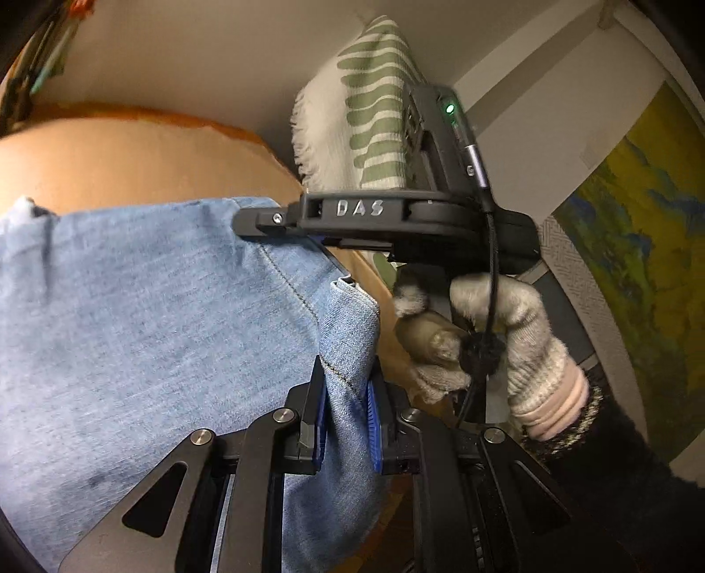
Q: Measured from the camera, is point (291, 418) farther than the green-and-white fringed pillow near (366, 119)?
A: nope
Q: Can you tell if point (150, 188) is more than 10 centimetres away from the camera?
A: yep
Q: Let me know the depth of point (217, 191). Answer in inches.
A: I'd say 13.0 inches.
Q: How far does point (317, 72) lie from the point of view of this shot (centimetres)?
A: About 50.0 centimetres from the camera.
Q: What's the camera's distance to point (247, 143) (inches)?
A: 19.8 inches.
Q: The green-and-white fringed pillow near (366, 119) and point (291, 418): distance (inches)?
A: Straight line: 22.5 inches.
